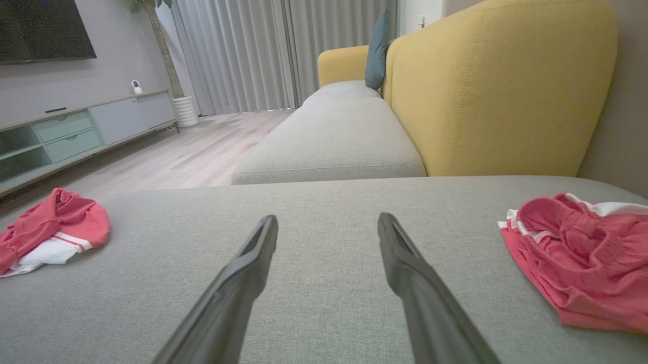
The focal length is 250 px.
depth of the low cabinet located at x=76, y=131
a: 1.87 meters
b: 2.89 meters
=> a
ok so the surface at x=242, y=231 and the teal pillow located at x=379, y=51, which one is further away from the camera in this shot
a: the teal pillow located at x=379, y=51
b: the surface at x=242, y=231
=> a
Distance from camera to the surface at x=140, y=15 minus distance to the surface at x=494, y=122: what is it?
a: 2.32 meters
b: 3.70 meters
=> a
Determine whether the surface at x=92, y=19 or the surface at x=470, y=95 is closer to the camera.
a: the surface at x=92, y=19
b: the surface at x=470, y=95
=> b
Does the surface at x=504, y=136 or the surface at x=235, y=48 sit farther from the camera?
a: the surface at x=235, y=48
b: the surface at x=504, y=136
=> a
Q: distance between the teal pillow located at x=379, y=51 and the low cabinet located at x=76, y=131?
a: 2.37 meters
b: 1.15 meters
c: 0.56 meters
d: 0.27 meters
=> a
